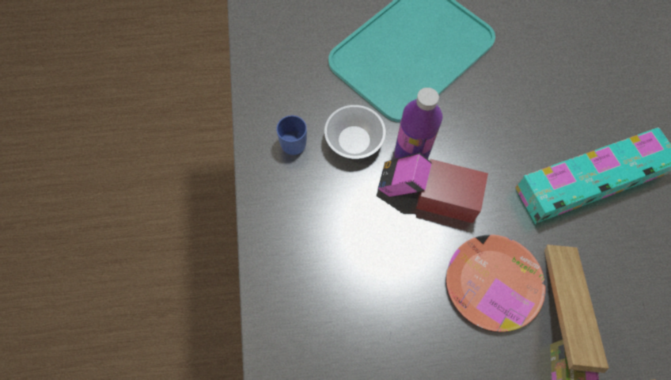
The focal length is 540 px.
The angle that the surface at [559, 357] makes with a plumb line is 0 deg.
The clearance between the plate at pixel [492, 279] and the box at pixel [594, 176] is 0.051 meters.
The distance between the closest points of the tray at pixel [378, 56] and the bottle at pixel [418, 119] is 0.030 meters.
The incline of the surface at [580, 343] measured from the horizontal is 19 deg.
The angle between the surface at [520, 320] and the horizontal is 23 deg.
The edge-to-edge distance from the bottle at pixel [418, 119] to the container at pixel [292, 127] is 0.150 meters.
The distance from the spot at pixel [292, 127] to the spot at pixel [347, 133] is 0.097 meters.
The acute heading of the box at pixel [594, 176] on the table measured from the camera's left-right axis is 21 deg.
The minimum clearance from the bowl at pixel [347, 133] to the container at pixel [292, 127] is 0.030 meters.
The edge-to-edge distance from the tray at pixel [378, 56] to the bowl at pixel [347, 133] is 0.031 meters.
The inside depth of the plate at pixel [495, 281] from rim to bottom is 0.009 meters.
